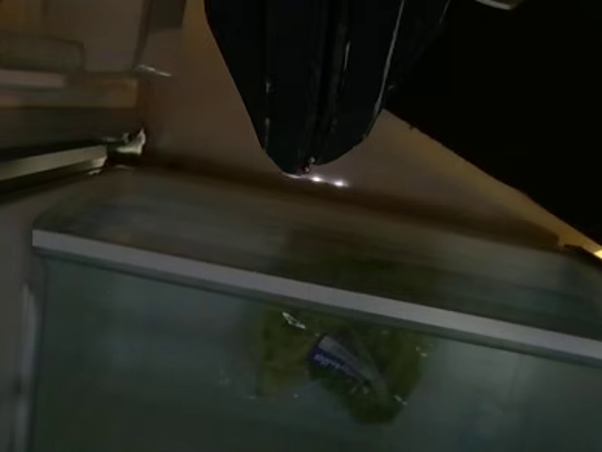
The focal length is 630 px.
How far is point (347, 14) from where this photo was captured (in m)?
0.07

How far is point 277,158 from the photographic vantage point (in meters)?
0.10

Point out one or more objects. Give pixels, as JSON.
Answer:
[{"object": "green bag", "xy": [331, 362]}]

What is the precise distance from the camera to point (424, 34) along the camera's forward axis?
0.08 meters

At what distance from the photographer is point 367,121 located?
0.09 m

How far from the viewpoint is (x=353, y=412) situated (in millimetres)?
628

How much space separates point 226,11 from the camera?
7.5 centimetres

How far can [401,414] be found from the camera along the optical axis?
0.64 meters

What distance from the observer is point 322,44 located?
78mm
